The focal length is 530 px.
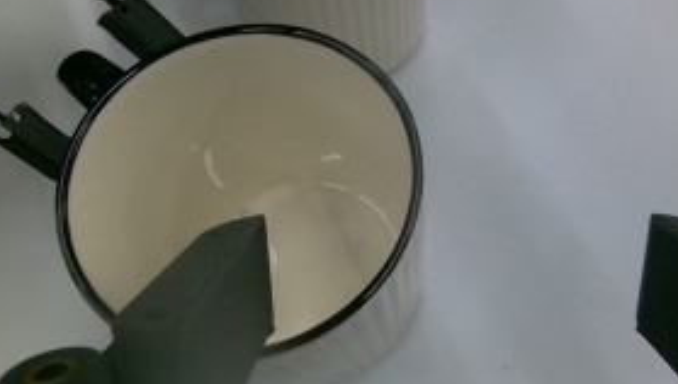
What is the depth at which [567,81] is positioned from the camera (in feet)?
0.784

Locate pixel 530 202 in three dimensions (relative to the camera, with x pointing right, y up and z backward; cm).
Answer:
(8.2, -0.5, -21.6)

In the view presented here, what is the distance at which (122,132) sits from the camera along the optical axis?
150 mm

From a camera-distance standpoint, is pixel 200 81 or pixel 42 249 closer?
pixel 200 81

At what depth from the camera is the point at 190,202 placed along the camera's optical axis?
7.30 inches

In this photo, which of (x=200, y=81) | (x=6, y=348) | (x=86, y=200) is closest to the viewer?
(x=86, y=200)

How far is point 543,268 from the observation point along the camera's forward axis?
204 millimetres

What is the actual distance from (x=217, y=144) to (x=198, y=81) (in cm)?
2.9

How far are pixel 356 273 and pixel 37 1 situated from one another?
0.230 metres

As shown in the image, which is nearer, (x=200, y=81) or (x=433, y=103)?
(x=200, y=81)

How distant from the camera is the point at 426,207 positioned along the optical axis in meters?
0.223

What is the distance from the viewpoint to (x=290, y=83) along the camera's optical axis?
0.546 ft

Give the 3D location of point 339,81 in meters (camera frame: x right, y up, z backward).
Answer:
(0.001, 0.032, -0.156)

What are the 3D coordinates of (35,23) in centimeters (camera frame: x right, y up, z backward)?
(-15.5, 8.7, -29.8)

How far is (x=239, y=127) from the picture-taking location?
18.3 centimetres

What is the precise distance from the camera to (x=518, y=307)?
0.652 ft

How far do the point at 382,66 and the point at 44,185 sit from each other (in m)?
0.161

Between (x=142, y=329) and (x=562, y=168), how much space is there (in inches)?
7.73

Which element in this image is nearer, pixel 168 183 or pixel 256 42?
pixel 256 42

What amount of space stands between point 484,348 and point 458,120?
4.05 inches

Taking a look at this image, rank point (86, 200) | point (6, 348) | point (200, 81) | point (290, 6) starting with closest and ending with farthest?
point (86, 200)
point (200, 81)
point (290, 6)
point (6, 348)

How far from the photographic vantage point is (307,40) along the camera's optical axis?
14.7cm

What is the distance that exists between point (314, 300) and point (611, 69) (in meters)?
0.174
